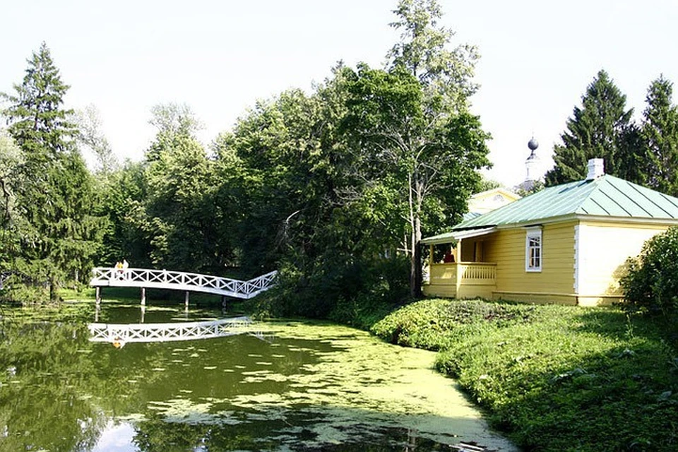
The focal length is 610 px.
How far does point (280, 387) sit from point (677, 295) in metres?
7.70

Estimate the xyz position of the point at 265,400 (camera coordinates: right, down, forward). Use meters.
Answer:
(-1.10, 2.60, 9.13)

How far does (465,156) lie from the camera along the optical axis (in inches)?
859

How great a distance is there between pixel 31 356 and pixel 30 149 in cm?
1817

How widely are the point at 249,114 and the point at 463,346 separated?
3103 cm

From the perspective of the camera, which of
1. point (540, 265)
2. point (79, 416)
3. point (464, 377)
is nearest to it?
point (79, 416)

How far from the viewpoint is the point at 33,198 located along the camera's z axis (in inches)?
1059

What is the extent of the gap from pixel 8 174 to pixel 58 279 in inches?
199

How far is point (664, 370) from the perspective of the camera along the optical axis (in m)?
7.38

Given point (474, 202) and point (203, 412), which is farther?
point (474, 202)

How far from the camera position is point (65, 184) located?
92.3ft

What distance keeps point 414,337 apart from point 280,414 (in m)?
8.15

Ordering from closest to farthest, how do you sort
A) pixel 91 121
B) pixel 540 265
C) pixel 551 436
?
pixel 551 436, pixel 540 265, pixel 91 121

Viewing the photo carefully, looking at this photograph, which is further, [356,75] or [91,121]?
[91,121]

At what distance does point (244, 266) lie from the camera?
109ft

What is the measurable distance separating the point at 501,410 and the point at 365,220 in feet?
55.5

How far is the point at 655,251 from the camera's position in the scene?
44.3ft

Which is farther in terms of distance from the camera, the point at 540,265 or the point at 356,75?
the point at 356,75

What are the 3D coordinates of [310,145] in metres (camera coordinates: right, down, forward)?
(-1.32, -3.72, 28.11)

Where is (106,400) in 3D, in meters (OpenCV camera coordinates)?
(-3.48, 2.61, 9.18)

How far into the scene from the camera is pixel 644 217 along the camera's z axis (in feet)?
52.5

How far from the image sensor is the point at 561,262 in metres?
16.5

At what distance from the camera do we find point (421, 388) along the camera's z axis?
10102 millimetres
